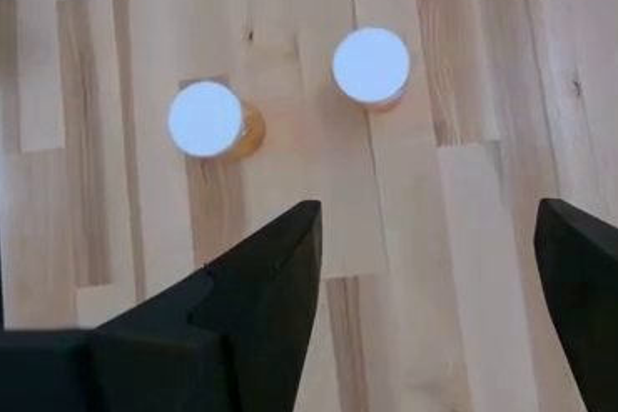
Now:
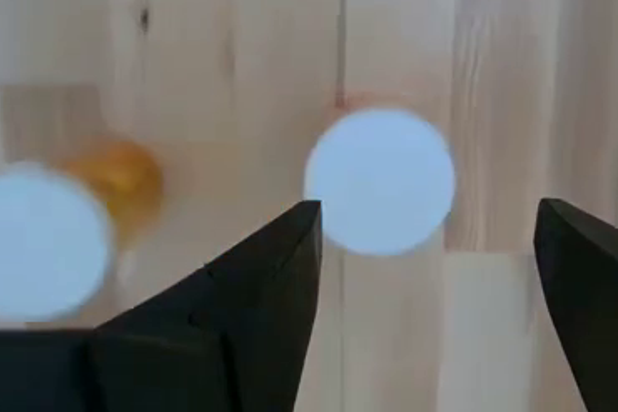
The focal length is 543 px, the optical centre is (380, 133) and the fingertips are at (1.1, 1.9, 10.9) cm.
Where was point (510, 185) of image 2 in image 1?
[470, 99]
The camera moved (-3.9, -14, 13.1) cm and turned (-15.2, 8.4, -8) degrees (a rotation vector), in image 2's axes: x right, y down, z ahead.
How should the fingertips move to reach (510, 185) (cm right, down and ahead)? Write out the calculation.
In image 1: (470, 99)
Lens distortion: small
With the camera's turn undone = (470, 99) rotated by (15.2, -8.4, 8) degrees = (406, -42)
Shift in y = -42 - 185 = -227 px
Pixels from centre = -42 - 133 = -175 px
Depth = (focal length * move down - pixels from centre * move ahead) / shift = (543 * (-14) - (-175) * 13.1) / (-227) = (-7602 - (-2292.5)) / (-227) = -5309.5 / (-227) = 23.4 cm
Right of the camera = (x - centre x) * depth / focal length = (510 - 380) * 23.4 / 543 = 5.6 cm
Down from the camera = (y - centre y) * depth / focal length = (185 - 133) * 23.4 / 543 = 2.2 cm
Offset = (right, down, depth) - fingertips = (5.6, 2.2, 23.4) - (1.1, 1.9, 10.9) = (4.5, 0.3, 12.5) cm
Would the fingertips close on that exact spot? no
